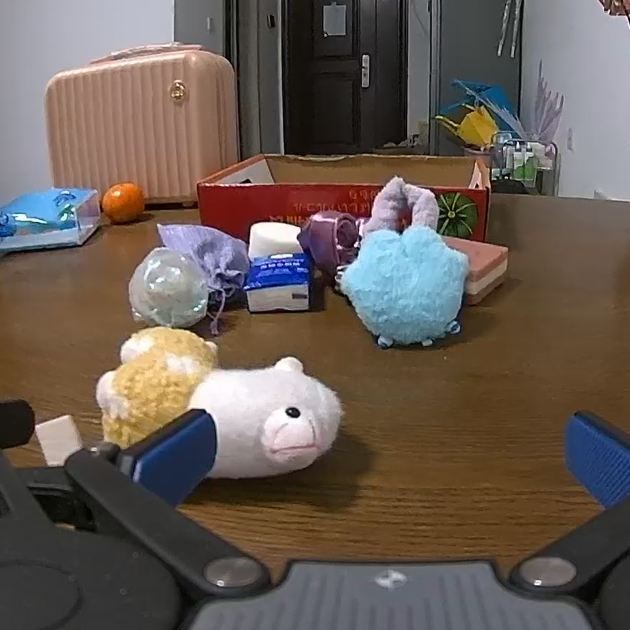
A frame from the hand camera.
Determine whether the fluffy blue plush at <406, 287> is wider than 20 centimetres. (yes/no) no
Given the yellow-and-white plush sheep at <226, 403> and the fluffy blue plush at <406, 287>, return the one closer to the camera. yellow-and-white plush sheep
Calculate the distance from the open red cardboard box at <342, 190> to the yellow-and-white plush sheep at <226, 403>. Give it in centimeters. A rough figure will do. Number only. 36
